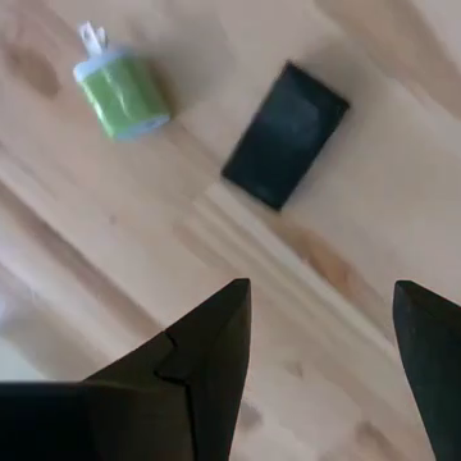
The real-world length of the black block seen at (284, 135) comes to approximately 0.059 metres.
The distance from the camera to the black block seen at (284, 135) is 0.188 metres.
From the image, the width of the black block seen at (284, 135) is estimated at 0.034 metres.
